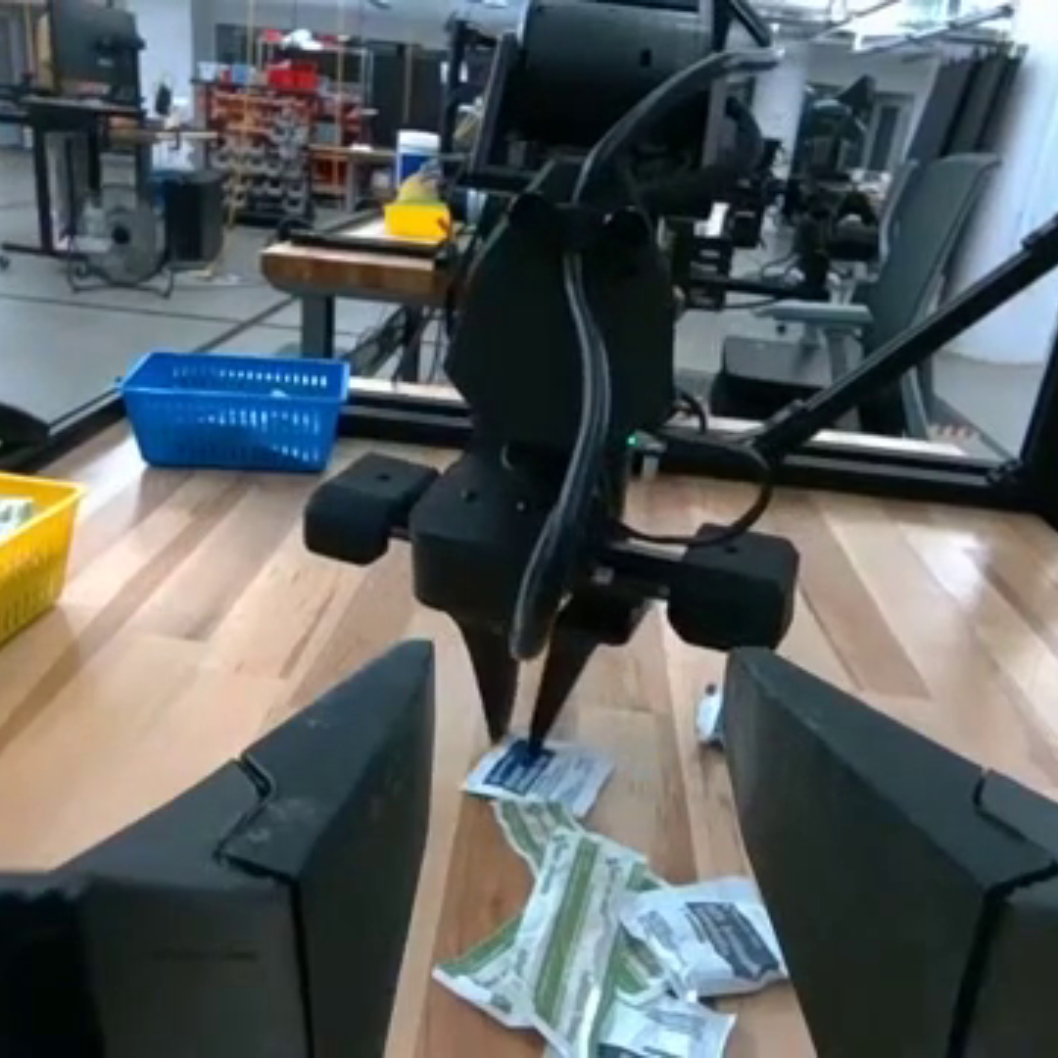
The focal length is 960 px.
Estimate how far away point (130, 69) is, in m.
3.98
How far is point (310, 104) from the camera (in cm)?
388.0
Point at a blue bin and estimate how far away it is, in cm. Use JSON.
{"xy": [239, 412], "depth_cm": 65.9}
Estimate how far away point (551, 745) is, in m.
0.41
